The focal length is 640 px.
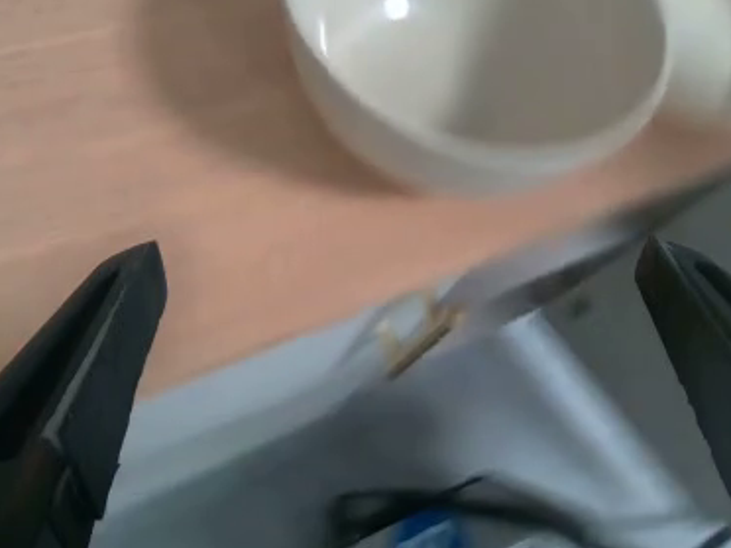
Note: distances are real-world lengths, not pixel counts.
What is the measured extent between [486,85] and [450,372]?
2.705ft

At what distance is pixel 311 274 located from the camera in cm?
26.0

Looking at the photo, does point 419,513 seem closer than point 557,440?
Yes

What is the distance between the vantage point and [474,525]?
0.75m

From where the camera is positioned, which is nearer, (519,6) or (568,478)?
(519,6)

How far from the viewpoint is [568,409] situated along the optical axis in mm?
1117

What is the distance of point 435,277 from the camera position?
272mm

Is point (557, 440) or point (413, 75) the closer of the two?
point (413, 75)

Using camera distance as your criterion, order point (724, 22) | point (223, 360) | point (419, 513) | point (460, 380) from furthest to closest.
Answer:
point (460, 380), point (419, 513), point (724, 22), point (223, 360)

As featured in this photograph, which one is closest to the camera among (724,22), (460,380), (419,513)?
(724,22)

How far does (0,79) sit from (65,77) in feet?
0.08

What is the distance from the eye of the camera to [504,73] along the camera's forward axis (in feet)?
0.96

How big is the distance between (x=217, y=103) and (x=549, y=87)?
14.3 cm

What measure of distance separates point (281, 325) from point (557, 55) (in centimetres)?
16.6

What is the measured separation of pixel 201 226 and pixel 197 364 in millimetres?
55

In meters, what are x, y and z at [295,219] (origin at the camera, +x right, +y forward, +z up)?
(-0.029, 0.265, 0.022)

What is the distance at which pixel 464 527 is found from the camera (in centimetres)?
75.0

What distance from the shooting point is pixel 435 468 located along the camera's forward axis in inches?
40.18

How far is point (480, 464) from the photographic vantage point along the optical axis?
1043mm

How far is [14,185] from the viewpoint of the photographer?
0.24 m

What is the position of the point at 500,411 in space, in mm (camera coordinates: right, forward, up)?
(228, 1083, -234)

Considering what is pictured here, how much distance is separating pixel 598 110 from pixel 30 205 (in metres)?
0.22

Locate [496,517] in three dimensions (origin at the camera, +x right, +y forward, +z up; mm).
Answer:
(156, 758, -292)
